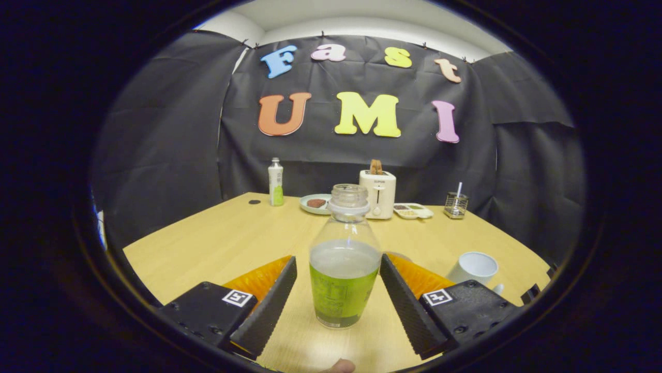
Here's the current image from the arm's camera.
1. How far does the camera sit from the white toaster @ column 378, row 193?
The camera is separated from the white toaster @ column 378, row 193 by 53.7 cm.
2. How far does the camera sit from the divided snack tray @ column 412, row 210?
The camera is separated from the divided snack tray @ column 412, row 210 by 62.8 cm.
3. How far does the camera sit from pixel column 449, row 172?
The camera is separated from pixel column 449, row 172 by 77.4 cm.
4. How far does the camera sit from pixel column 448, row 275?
The camera is separated from pixel column 448, row 275 by 17.6 cm.
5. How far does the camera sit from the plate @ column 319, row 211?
The camera is separated from the plate @ column 319, row 211 by 58.2 cm.
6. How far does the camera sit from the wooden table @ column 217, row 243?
The camera is separated from the wooden table @ column 217, row 243 by 30.6 cm.
